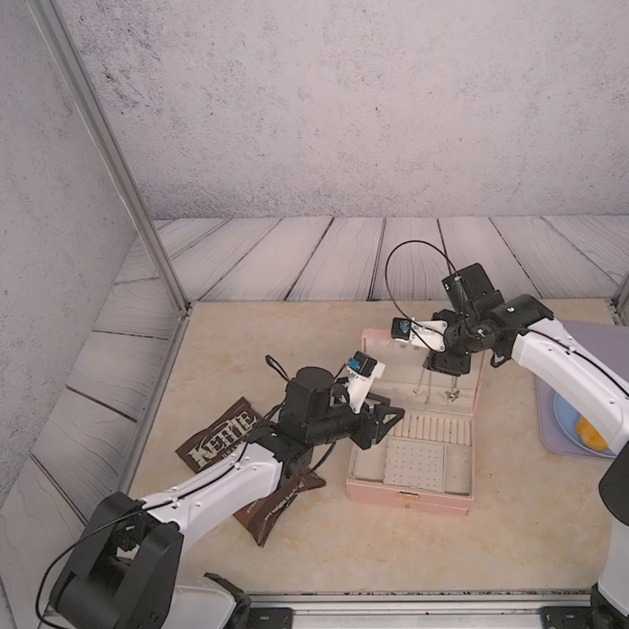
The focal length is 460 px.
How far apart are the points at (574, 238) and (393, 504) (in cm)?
75.4
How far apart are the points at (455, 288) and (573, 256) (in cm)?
62.2
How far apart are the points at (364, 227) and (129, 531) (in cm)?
80.4
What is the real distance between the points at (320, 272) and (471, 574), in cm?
76.3
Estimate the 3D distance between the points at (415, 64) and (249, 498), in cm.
77.5
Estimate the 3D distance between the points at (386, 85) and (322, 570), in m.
0.886
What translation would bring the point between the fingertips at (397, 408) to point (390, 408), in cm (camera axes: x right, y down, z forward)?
-1.5, -0.7, -5.4
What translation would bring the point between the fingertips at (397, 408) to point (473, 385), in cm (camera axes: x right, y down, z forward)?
15.0, -3.2, 7.9
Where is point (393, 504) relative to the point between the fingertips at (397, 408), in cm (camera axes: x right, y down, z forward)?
-0.6, 18.9, 5.6
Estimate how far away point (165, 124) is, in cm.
91.8
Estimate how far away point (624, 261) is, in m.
1.171
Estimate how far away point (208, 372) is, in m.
1.105
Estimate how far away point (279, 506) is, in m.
0.842
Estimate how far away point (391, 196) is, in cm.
103.7
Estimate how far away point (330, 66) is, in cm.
84.2
